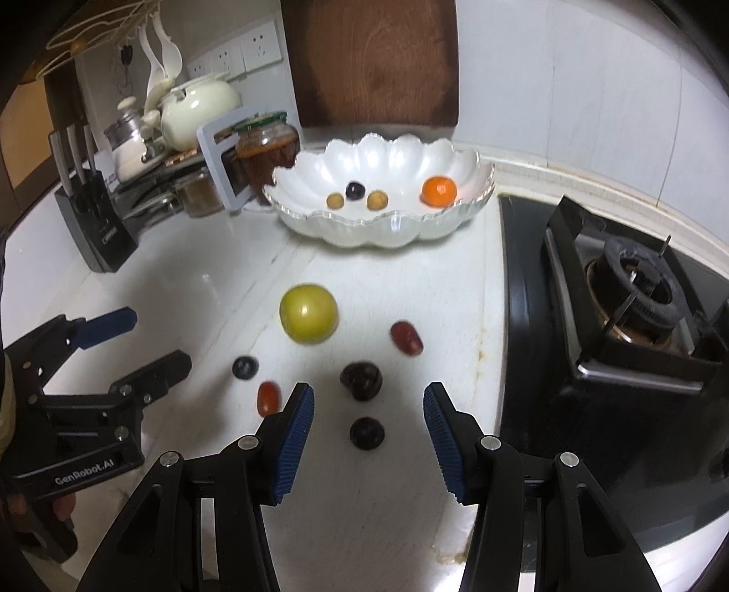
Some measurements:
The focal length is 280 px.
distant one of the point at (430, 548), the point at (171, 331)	the point at (171, 331)
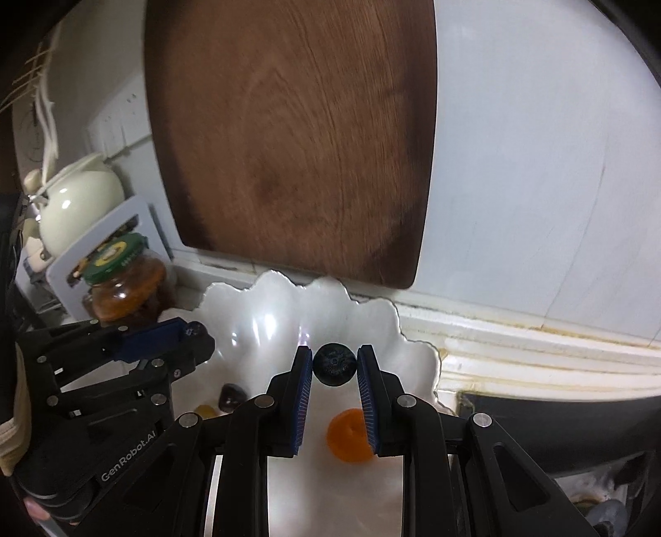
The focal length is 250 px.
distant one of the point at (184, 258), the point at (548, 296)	the point at (184, 258)
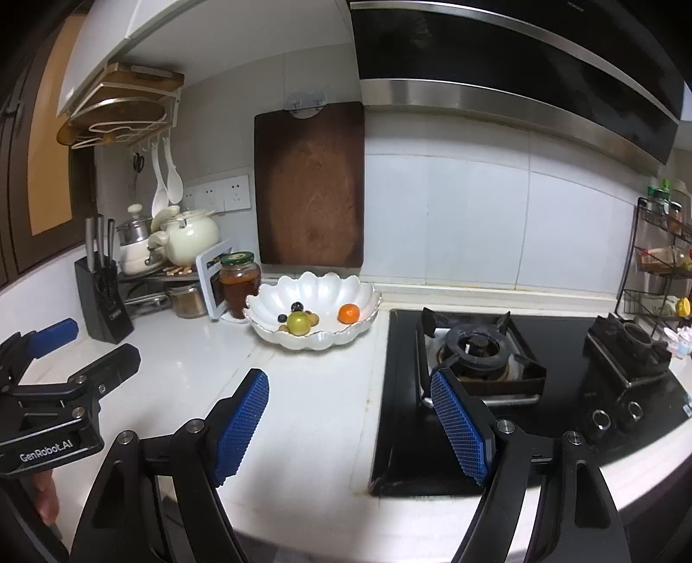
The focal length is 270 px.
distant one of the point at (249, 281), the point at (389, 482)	the point at (249, 281)
